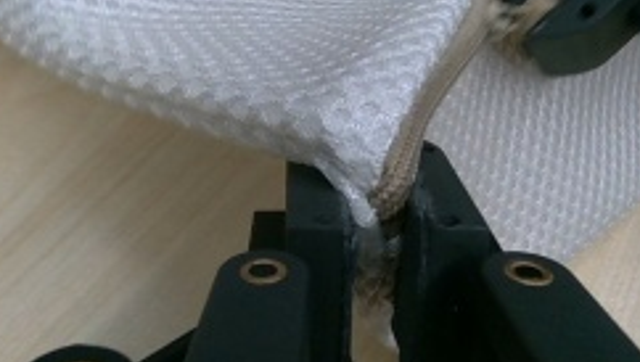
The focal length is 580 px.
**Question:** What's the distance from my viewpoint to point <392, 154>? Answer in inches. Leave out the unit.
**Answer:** 3.4

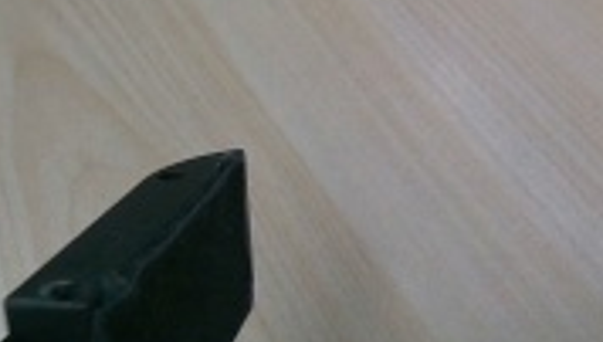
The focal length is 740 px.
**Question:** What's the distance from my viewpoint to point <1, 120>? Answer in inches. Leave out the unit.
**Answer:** 6.8

